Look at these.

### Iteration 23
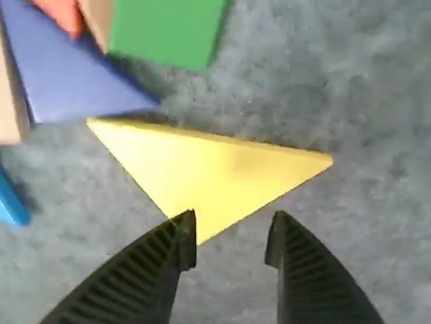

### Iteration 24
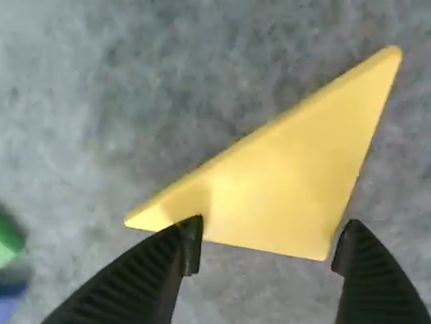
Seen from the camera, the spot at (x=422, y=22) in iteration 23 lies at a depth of 0.130 metres.
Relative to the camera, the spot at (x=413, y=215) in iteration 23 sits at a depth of 0.160 metres.
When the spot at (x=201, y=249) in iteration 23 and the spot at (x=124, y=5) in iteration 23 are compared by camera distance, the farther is the spot at (x=201, y=249) in iteration 23.
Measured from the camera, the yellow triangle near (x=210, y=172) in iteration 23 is 0.146 metres away.
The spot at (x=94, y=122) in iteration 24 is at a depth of 0.106 metres.
